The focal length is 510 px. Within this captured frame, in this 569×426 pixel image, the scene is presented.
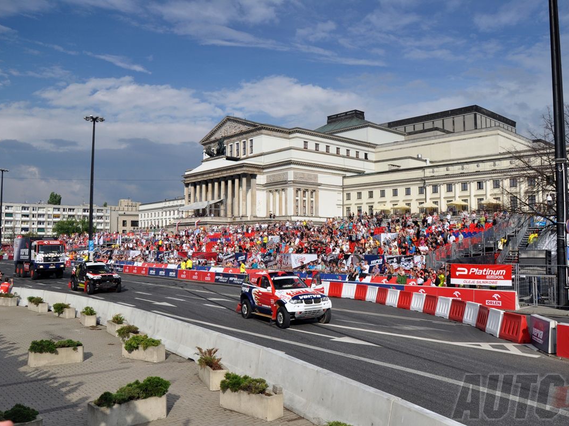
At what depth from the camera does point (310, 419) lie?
868 centimetres

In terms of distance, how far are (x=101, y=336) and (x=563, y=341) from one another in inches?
563

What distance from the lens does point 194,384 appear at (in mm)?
11419

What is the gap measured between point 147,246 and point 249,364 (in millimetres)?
58708

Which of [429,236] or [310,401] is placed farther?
[429,236]

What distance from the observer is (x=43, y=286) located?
3615 centimetres

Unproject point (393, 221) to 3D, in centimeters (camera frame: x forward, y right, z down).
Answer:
(4562, 985, 78)

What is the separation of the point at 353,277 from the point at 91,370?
20.0 m

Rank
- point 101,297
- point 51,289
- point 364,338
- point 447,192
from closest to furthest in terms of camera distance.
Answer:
point 364,338 < point 101,297 < point 51,289 < point 447,192

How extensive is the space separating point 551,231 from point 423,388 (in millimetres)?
23836

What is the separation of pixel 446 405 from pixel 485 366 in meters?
3.58

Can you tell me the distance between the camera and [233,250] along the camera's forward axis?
4812 centimetres

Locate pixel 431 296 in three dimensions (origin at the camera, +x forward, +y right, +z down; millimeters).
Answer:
(22047, 6399, 3667)

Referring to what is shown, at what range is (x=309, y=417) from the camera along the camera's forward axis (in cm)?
871

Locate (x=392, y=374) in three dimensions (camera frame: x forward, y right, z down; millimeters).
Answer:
(11388, 2434, 3638)

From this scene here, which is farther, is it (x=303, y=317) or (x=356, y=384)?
(x=303, y=317)

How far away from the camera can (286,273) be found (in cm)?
1978

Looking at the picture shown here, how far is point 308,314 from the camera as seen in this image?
59.5 ft

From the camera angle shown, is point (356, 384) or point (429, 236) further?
point (429, 236)

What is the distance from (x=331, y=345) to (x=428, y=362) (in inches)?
124

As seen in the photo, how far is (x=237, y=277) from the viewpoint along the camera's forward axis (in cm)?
3791

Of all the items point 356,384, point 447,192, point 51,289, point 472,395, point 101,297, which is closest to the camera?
point 356,384

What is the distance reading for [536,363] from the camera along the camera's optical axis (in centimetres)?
1259
